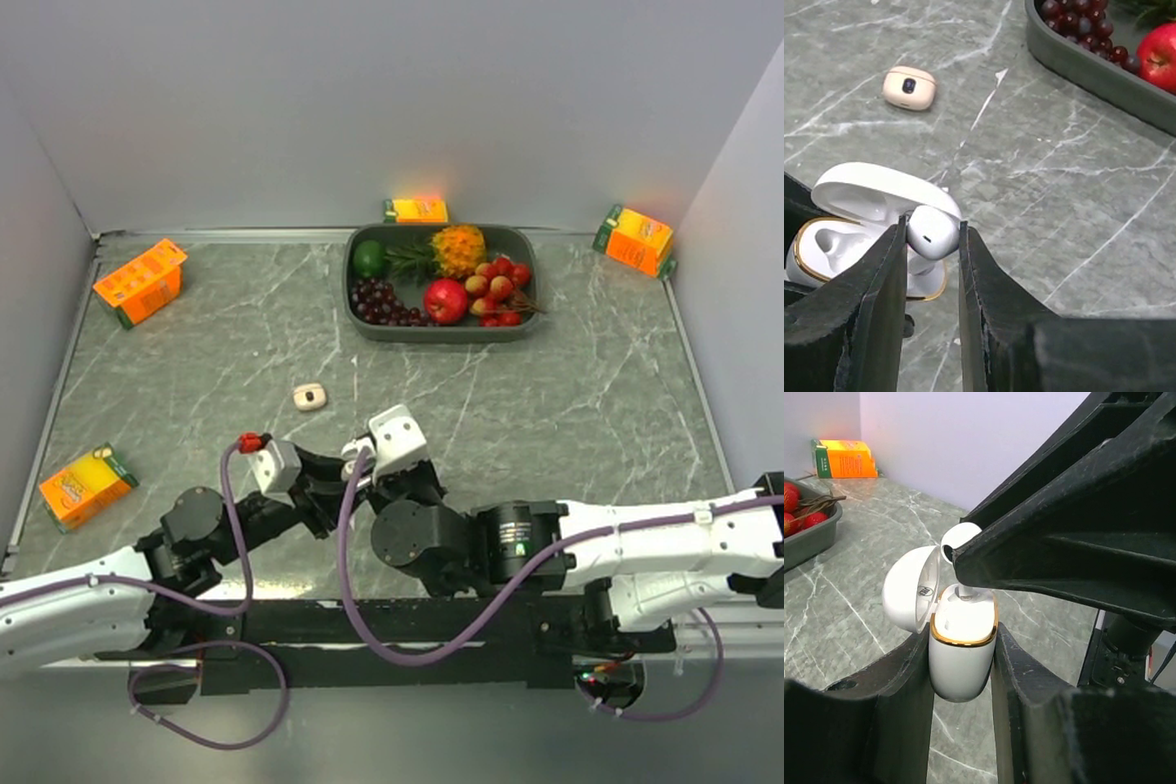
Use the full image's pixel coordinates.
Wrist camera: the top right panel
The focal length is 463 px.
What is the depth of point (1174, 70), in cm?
49.5
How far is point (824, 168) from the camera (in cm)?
44.4
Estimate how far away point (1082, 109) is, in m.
0.523
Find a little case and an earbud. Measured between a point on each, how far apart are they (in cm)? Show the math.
Little case: at (911, 88), depth ≈ 47.2 cm
Earbud: at (937, 234), depth ≈ 13.8 cm
Offset across the image ≈ 11.5 cm
Depth offset = 47.2 − 13.8 = 33.4 cm
Total distance = √(offset across the image² + depth offset²) = √(11.5² + 33.4²) = 35.3 cm
